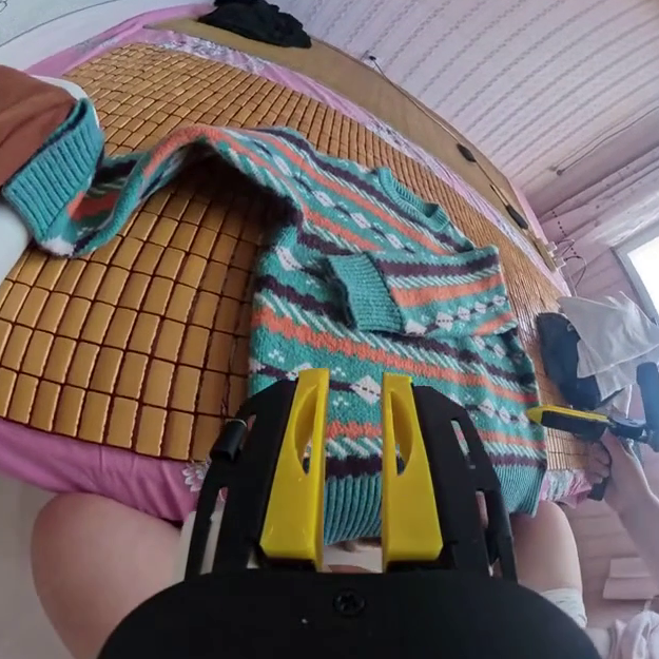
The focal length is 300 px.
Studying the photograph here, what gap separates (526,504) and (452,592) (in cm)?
53.0

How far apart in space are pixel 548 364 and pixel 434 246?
1.555ft

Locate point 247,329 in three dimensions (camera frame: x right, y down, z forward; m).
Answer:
(-0.079, -0.001, 0.282)

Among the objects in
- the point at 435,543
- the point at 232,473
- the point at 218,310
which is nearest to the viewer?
the point at 435,543

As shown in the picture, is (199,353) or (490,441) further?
(490,441)

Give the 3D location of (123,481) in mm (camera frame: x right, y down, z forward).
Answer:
(-169, 113, 188)

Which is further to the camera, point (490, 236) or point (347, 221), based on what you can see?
point (490, 236)

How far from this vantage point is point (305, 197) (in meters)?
0.372

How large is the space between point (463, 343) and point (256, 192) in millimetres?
364

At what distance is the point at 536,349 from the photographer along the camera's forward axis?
66.4 cm

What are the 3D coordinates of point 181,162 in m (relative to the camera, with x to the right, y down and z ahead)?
(-0.163, -0.184, 0.283)

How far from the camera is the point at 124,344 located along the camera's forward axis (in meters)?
0.222

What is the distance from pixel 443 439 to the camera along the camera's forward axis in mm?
82

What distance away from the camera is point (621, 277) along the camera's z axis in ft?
4.093

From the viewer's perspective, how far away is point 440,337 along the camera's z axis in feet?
1.331

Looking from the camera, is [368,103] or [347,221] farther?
[368,103]

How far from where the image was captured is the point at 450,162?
96.4cm

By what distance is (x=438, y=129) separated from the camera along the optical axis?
1166 millimetres

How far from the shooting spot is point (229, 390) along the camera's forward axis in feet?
0.816

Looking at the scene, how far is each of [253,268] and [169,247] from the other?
92 mm

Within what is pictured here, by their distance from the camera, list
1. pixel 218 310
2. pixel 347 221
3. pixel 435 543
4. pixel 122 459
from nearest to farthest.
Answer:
pixel 435 543 → pixel 122 459 → pixel 218 310 → pixel 347 221

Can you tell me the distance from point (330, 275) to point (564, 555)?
0.593 meters

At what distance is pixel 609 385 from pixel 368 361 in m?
0.730
